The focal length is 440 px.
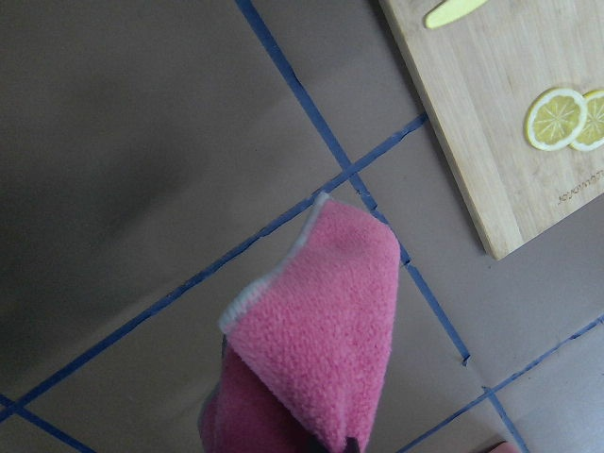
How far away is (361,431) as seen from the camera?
0.160m

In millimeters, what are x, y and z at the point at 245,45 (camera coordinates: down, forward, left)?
(-141, 338, 44)

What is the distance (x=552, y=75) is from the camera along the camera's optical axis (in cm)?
39.5

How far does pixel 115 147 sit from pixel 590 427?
0.799 m

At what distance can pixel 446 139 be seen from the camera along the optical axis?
397 millimetres

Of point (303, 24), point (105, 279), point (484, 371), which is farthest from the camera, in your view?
point (484, 371)

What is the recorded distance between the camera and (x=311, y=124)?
37.6 centimetres

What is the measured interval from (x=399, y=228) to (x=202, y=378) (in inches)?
10.21

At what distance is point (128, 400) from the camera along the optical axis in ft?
1.485

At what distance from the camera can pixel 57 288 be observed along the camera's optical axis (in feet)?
1.257

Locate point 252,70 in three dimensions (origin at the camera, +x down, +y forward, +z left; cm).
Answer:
(-12.5, 34.6, 3.9)

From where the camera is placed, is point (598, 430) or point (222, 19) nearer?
point (222, 19)

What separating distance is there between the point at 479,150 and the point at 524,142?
0.048 m

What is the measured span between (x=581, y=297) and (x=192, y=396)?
489 millimetres

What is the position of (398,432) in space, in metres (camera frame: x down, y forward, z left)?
(0.270, 0.582, -0.128)

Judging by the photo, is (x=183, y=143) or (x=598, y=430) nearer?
(x=183, y=143)

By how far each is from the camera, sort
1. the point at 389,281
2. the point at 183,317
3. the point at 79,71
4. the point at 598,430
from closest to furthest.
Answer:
the point at 389,281
the point at 79,71
the point at 183,317
the point at 598,430

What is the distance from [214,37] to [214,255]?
0.610ft

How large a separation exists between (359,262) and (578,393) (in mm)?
645

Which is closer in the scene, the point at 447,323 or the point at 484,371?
the point at 447,323

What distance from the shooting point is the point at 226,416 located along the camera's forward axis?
16.9 cm

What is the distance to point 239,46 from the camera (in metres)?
0.337

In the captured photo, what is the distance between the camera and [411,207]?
1.432 feet
